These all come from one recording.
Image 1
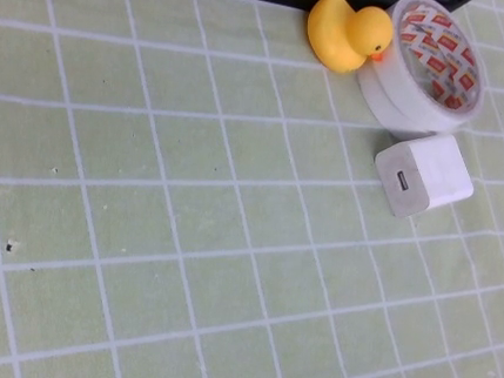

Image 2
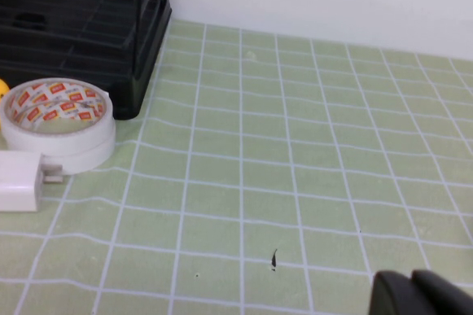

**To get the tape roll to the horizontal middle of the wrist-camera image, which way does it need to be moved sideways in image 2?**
Right

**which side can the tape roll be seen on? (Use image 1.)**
Right

